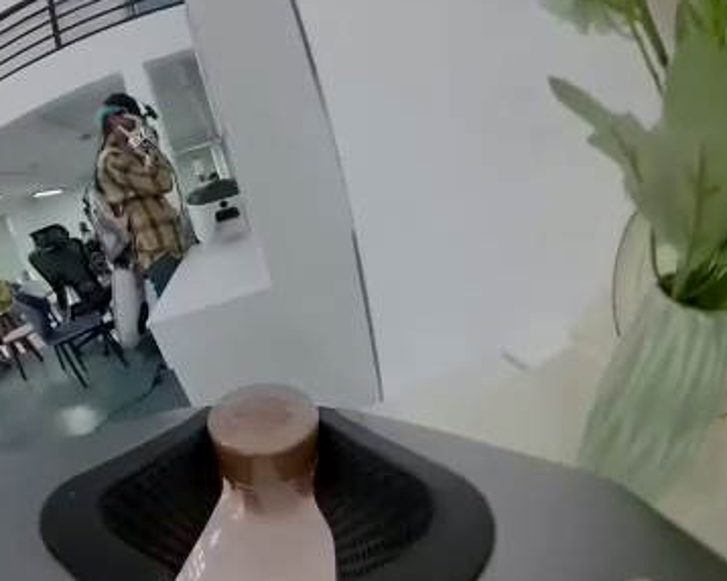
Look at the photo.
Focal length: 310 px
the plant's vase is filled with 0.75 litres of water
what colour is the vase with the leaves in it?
pale green
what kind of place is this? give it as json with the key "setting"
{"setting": "indoor office or workspace"}
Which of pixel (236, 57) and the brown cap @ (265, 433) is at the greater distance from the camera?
pixel (236, 57)
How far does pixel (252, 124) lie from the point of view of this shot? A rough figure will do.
about 60cm
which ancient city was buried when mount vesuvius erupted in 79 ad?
pompeii was buried by the eruption, along with nearby herculaneum.
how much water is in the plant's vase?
0.75 litres
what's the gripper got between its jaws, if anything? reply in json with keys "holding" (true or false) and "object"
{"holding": true, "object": "bottle"}
